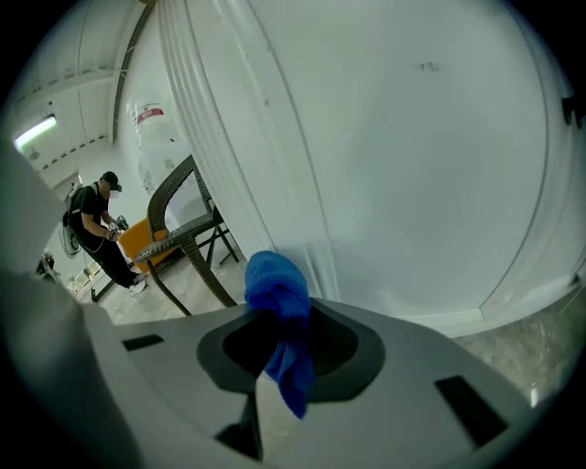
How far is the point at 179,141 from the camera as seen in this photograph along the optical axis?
65.5cm

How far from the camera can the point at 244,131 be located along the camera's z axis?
0.077 metres

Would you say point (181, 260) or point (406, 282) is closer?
point (406, 282)

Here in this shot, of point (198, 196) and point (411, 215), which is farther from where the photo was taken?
point (198, 196)

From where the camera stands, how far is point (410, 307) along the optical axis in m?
0.114

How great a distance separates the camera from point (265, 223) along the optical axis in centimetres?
11.7

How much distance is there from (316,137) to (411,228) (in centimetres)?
8.4

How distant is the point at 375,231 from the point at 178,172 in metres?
0.802

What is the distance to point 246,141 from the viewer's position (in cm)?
8.1

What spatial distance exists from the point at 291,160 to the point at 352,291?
13.5 centimetres

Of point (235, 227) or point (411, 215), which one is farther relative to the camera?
point (235, 227)

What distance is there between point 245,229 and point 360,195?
10.4cm

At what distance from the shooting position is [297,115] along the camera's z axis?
0.213 ft

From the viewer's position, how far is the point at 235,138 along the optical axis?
82 mm

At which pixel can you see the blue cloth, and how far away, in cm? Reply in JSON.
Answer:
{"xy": [278, 303], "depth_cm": 8.1}

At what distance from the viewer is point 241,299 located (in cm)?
57.6

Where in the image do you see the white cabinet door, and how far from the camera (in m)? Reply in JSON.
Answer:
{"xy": [412, 166], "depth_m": 0.058}

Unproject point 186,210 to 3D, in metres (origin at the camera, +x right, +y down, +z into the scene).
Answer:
(-0.639, -0.128, 0.698)

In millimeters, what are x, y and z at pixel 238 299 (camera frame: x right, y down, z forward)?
(-256, 314, 581)
